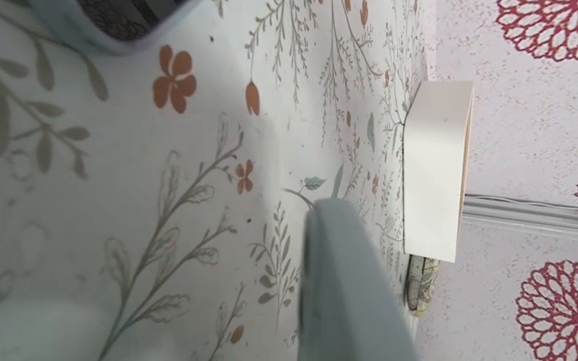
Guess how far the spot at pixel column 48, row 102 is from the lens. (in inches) 3.1 in
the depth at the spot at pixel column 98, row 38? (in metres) 0.075 m
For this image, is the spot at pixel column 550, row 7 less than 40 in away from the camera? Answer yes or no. yes
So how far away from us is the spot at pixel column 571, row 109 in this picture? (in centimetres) 56.1 cm
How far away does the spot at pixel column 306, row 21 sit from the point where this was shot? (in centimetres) 17.4 cm
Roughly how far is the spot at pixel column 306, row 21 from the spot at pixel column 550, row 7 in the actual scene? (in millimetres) 424 mm
